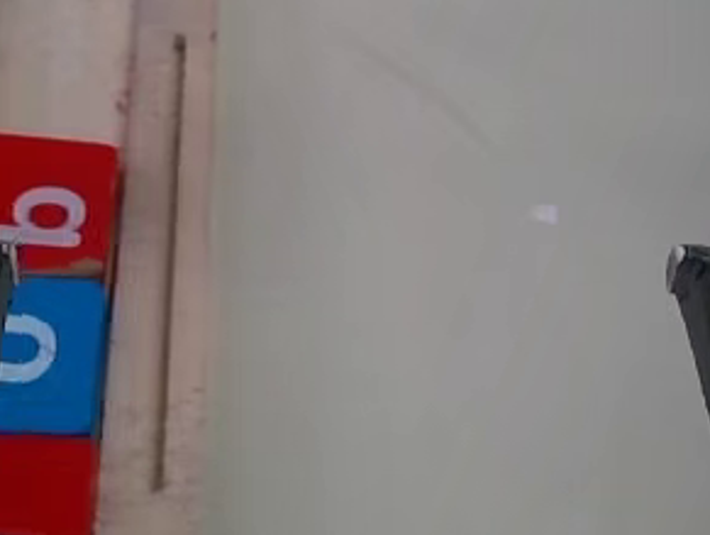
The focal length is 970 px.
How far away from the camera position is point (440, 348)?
0.198 meters

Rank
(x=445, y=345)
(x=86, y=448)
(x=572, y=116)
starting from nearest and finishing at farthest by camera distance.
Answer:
(x=86, y=448) → (x=445, y=345) → (x=572, y=116)

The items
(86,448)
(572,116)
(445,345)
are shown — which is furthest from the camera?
(572,116)

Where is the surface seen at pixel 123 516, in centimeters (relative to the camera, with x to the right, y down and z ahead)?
(-4.0, 4.3, 16.6)

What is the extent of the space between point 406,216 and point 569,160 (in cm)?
4.4

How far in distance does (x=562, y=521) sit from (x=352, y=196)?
0.078 metres

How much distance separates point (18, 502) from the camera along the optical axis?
15.9 cm

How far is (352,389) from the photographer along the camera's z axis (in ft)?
0.623

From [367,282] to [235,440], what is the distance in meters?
0.044

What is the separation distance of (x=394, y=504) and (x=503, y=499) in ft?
0.069

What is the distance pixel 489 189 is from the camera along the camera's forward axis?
219 millimetres

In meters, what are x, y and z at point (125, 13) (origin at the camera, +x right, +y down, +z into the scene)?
(-0.054, -0.060, 0.221)

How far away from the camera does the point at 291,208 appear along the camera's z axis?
20.7 centimetres

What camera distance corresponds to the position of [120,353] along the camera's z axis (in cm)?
18.0

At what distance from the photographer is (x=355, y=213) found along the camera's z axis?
210 millimetres

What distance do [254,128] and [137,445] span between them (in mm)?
78

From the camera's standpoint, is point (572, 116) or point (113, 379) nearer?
point (113, 379)

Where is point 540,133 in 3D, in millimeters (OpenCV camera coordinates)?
(43, -32, 230)

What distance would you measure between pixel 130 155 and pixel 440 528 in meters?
0.098

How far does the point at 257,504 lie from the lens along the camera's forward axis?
17.6 centimetres

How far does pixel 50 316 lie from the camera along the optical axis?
175 mm
